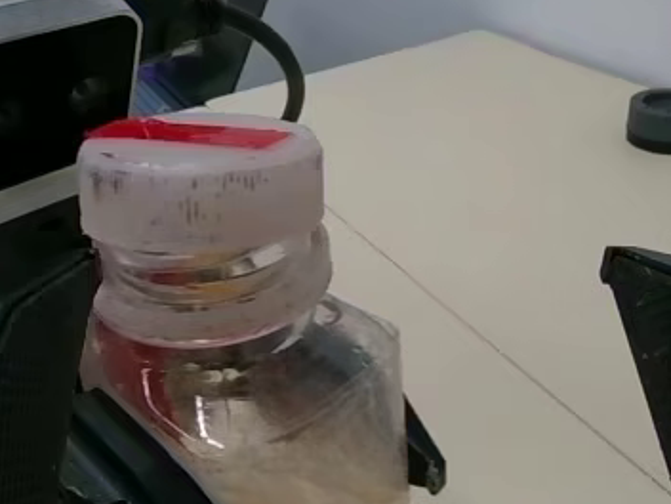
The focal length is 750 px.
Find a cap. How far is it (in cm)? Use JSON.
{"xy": [191, 182], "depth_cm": 10.0}
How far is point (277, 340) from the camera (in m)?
0.122
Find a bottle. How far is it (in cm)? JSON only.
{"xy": [220, 338], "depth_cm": 11.4}
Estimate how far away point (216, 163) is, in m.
0.101
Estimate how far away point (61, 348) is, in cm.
8.5
